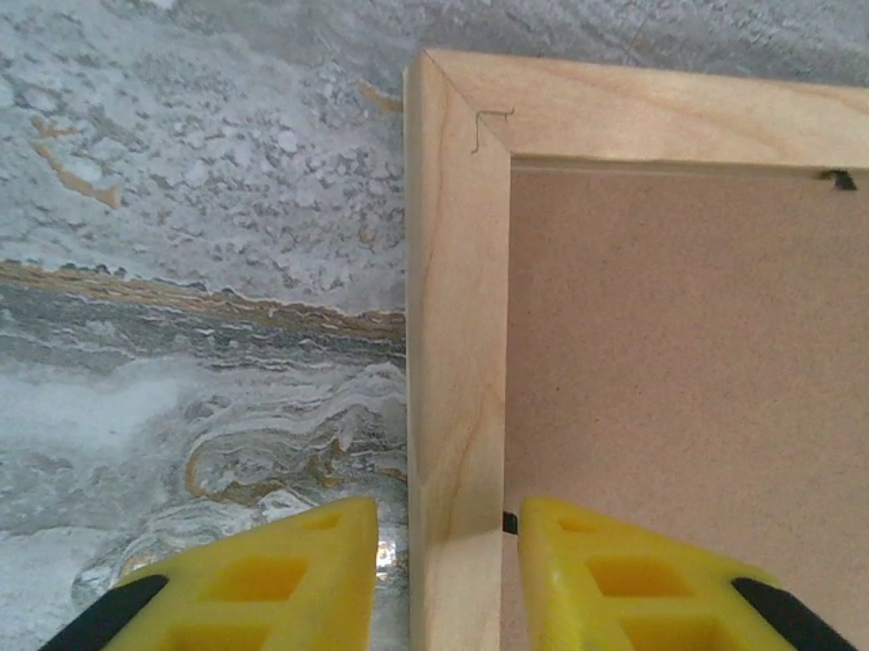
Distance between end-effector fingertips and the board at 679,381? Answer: 5.8 centimeters.
